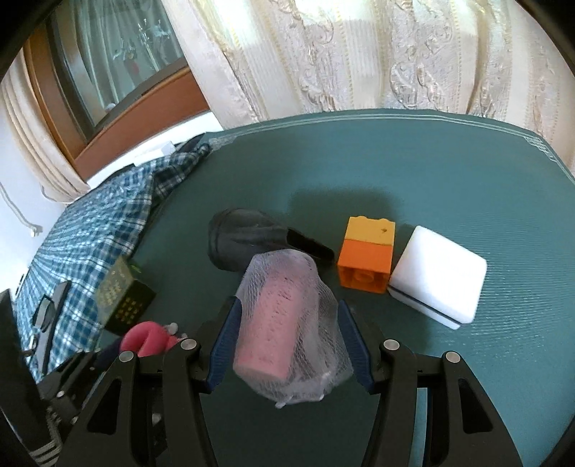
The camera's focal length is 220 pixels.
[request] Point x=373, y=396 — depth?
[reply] around 10.1 cm
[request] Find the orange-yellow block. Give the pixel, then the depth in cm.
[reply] x=367, y=259, 12.4 cm
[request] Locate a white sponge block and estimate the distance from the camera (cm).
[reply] x=438, y=284, 10.5 cm
